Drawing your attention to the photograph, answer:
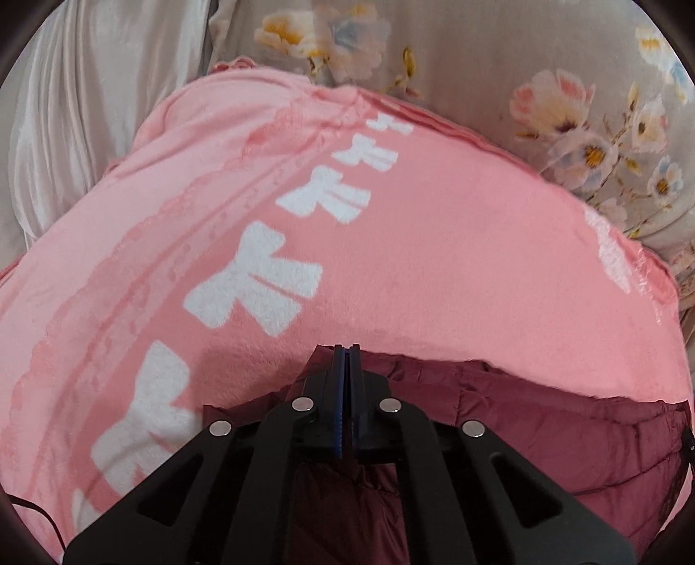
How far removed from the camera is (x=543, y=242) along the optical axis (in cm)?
33.4

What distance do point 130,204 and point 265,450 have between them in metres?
0.35

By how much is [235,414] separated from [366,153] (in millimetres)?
399

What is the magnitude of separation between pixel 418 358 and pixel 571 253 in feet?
1.23

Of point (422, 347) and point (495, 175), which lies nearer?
point (422, 347)

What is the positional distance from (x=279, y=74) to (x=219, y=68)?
144mm

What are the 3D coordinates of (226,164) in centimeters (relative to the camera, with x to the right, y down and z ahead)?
(-17.0, -16.6, 32.6)

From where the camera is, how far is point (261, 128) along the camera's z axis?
34.7 cm

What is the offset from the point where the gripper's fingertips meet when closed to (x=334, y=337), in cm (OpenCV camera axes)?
(-0.9, 0.7, 6.5)

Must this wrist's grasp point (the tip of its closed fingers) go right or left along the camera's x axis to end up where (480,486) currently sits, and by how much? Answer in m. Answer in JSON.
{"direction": "right", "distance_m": 0.031}

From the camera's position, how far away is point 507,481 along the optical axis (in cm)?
4.5

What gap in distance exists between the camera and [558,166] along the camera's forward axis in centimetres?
44.0

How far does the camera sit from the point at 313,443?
0.06 metres

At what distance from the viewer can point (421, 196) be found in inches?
13.51

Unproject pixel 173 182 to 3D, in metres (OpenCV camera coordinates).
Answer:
(-0.230, -0.131, 0.282)

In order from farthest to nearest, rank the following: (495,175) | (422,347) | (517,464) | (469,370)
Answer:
(495,175)
(422,347)
(469,370)
(517,464)

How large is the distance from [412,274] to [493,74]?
0.45 metres

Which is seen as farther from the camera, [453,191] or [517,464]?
[453,191]

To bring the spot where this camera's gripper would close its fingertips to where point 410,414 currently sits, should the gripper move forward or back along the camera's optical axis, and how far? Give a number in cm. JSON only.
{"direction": "back", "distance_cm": 6.1}

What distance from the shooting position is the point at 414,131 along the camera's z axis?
46.6 centimetres

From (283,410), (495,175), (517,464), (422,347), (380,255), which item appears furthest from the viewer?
(495,175)

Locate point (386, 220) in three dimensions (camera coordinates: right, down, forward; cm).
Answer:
(4.5, -6.9, 29.6)

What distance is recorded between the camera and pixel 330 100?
0.45 metres

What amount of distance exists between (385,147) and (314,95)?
200 mm

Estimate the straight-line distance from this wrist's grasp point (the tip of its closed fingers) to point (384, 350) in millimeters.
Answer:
74

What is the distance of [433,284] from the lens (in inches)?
9.74

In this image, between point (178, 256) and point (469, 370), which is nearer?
point (469, 370)
